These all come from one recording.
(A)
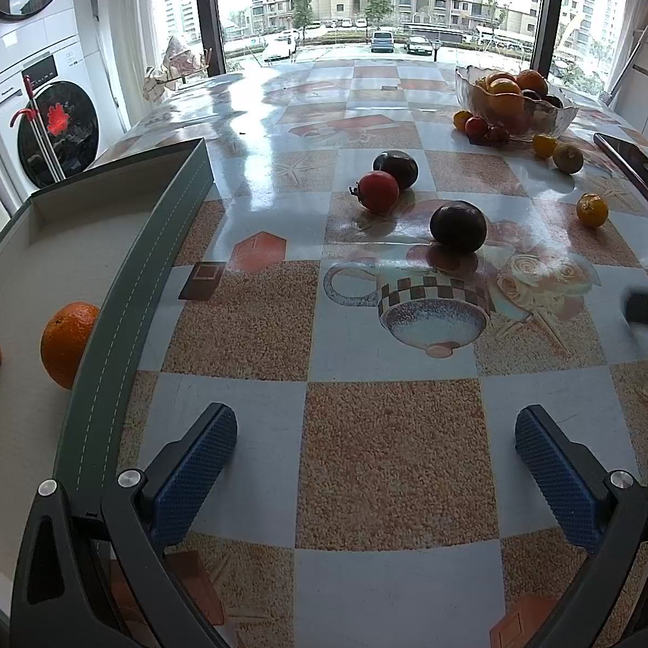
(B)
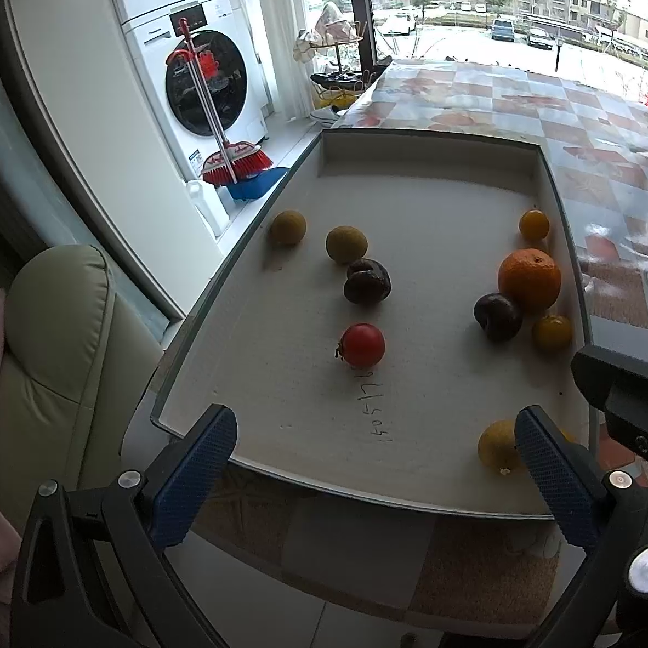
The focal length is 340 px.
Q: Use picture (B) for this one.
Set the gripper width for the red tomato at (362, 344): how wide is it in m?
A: 0.024
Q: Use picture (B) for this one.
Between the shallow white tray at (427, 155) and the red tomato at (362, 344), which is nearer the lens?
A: red tomato
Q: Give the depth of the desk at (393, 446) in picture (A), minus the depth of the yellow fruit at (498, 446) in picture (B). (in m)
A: -0.021
